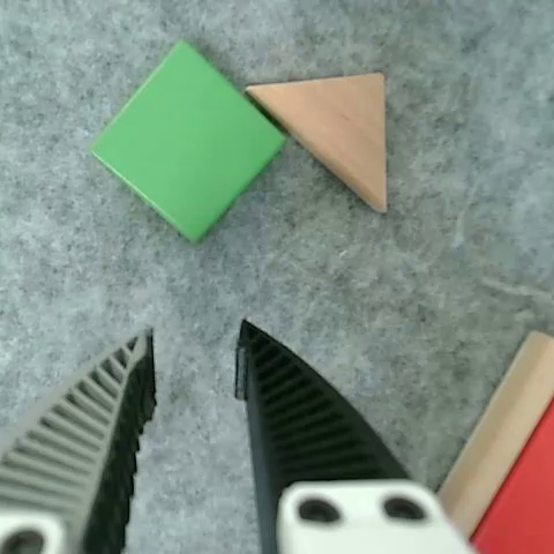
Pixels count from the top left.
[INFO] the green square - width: 3 centimetres
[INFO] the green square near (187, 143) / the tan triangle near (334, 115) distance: 4 centimetres
